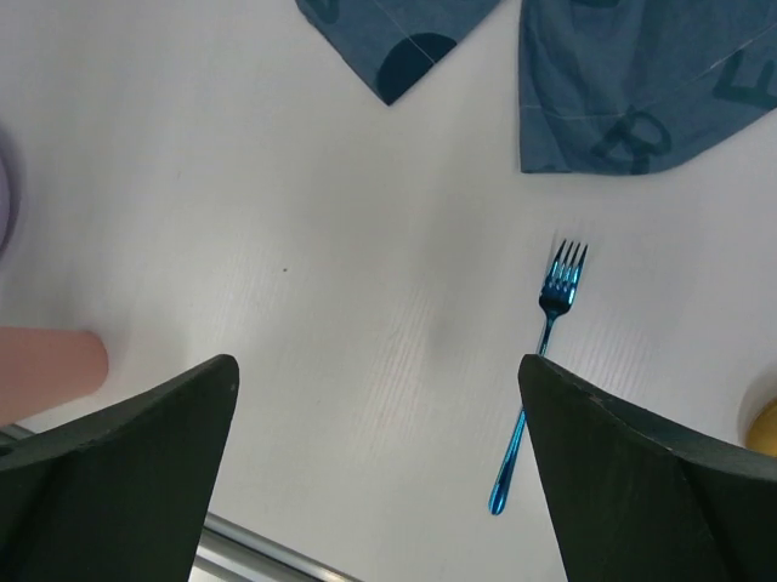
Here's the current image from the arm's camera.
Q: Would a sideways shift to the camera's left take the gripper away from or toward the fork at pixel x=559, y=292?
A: away from
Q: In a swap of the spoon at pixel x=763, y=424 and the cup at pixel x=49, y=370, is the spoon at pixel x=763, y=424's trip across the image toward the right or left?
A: left
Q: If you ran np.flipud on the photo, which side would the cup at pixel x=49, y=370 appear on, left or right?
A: left
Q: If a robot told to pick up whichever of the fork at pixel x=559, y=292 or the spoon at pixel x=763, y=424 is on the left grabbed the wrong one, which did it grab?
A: the spoon
